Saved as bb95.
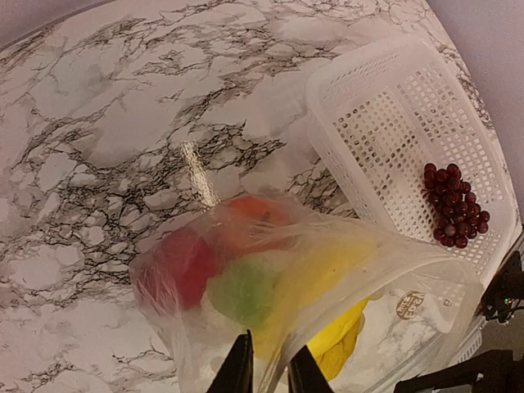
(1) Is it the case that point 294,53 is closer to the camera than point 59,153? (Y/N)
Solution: N
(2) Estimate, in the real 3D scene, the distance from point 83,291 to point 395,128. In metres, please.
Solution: about 0.487m
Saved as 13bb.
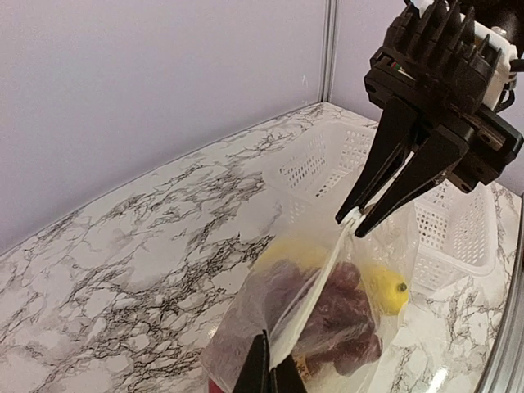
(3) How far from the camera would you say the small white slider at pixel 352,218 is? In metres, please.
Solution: about 0.151m
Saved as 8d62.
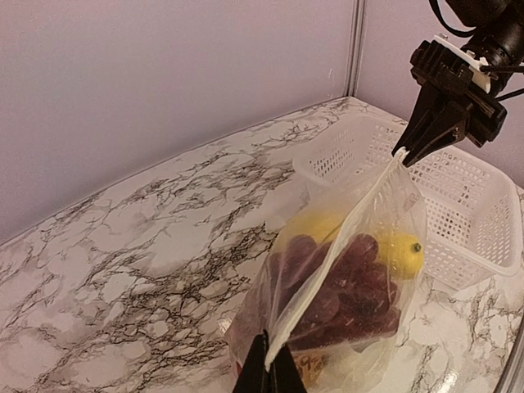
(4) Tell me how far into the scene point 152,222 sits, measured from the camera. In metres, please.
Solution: about 0.437m
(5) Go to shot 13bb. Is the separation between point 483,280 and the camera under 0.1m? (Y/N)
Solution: N
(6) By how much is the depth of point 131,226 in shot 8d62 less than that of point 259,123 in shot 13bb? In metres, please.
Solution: 0.352m
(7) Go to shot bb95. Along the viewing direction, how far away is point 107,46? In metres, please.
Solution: about 0.296m
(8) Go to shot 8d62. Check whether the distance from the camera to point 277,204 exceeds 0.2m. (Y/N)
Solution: Y
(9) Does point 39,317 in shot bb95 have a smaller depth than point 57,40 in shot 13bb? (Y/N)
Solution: Y
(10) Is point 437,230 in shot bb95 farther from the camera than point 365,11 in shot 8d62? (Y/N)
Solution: N
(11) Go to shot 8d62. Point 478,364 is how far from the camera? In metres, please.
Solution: about 0.243m
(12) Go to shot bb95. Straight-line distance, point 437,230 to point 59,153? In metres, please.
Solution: about 0.542m
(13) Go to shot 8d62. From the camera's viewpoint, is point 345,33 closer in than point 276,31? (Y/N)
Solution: N
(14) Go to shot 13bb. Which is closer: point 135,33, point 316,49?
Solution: point 135,33
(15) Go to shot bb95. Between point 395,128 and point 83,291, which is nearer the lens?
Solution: point 83,291
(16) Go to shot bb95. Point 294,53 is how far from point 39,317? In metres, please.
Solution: about 0.498m
